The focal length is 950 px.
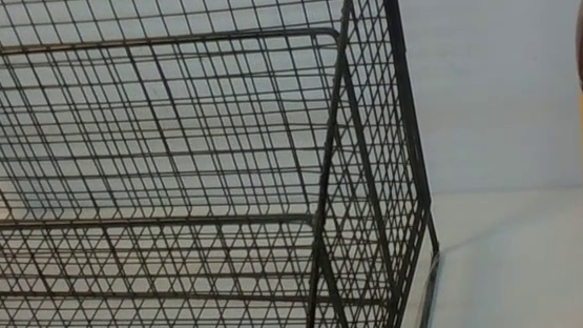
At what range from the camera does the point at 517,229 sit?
58.2 centimetres

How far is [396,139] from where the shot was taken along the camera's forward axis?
0.527m

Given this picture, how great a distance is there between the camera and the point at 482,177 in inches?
24.23

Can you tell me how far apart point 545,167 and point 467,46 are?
9.9 centimetres

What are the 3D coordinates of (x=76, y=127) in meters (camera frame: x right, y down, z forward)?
(-0.143, -0.023, 0.655)

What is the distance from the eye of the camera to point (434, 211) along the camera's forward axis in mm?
617

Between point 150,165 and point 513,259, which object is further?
point 150,165

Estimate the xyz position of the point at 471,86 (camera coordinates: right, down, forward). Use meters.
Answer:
(0.109, -0.047, 0.578)

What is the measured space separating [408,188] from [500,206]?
9.1cm

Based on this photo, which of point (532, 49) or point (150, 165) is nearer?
point (532, 49)

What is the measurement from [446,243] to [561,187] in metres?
0.087

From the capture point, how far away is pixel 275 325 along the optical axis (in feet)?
1.834

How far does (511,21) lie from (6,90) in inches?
12.74

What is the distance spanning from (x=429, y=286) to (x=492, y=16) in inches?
6.30

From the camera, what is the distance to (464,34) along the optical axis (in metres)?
0.559

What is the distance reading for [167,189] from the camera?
0.649 metres

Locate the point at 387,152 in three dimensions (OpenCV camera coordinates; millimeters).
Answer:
(51, -6, 509)

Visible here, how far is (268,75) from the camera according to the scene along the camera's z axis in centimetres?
58.7

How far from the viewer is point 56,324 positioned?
0.609m

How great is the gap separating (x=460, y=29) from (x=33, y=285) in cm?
32.6
